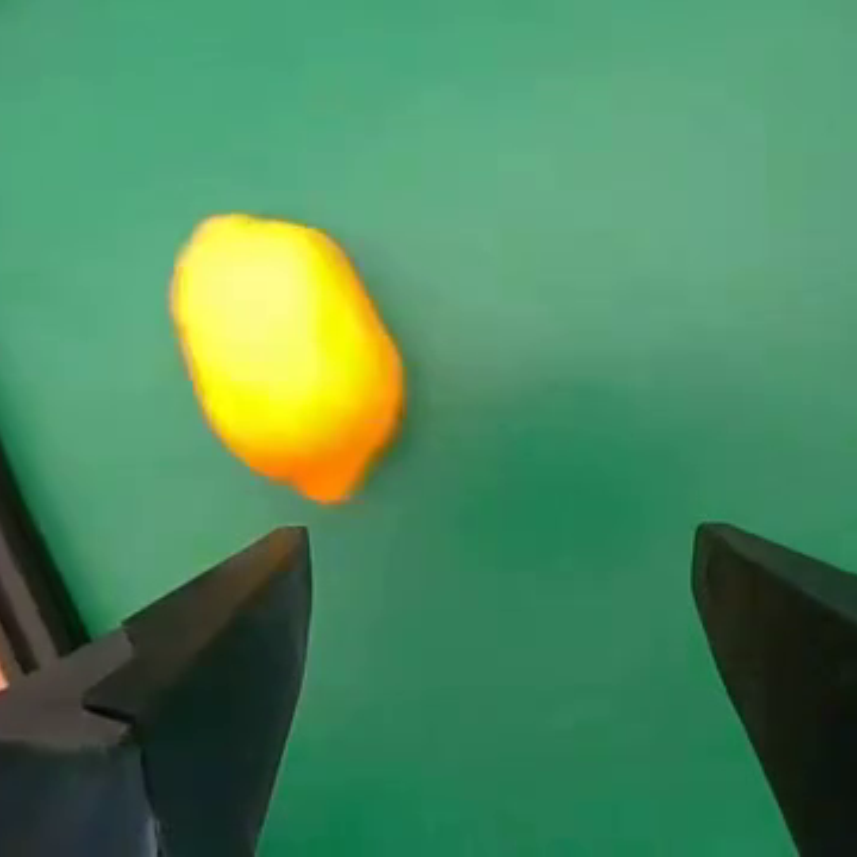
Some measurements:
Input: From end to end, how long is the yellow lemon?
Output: 81 millimetres
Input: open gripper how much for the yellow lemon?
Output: 50 millimetres
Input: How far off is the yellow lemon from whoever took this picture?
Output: 186 millimetres
